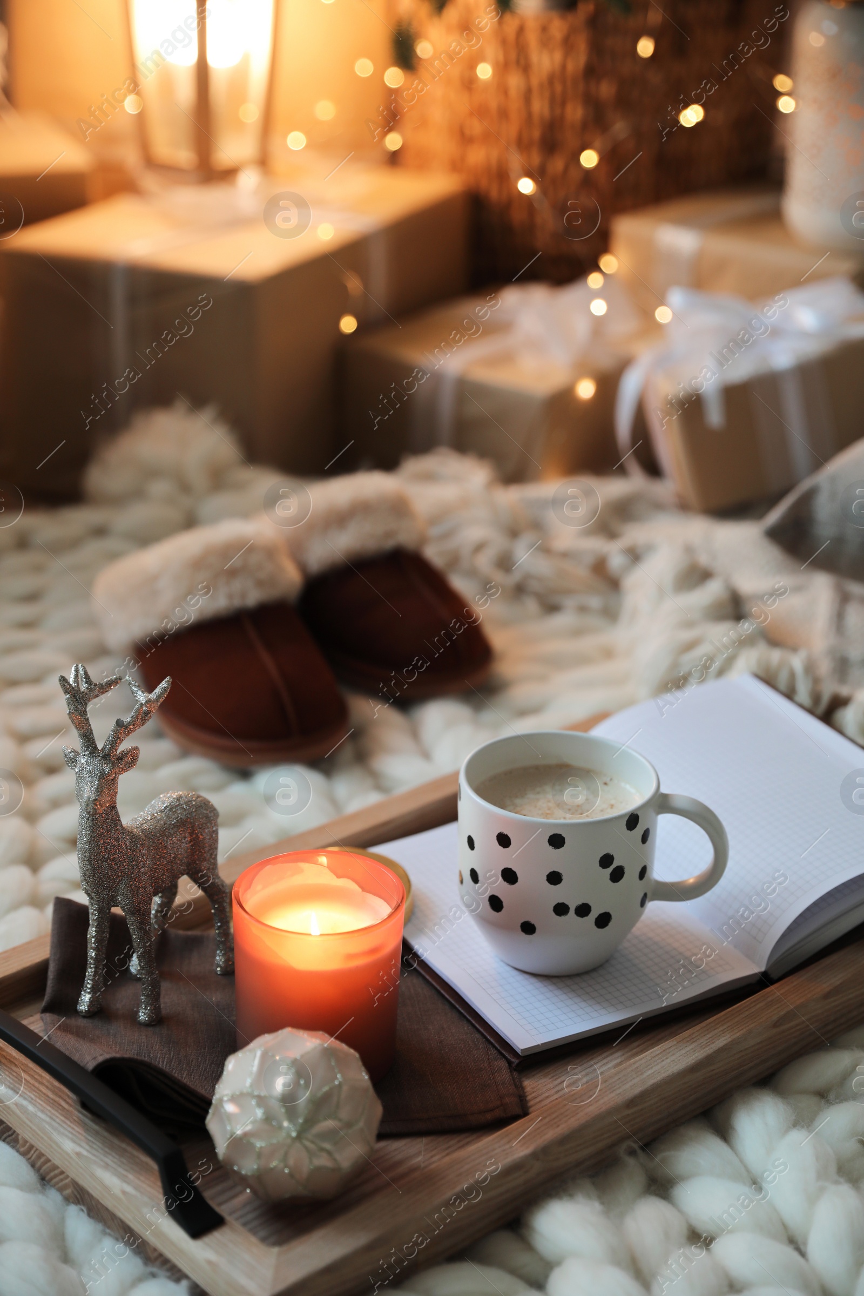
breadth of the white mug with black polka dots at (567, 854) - 0.10m.
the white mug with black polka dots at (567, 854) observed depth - 0.74m.
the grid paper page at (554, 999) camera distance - 0.77m.
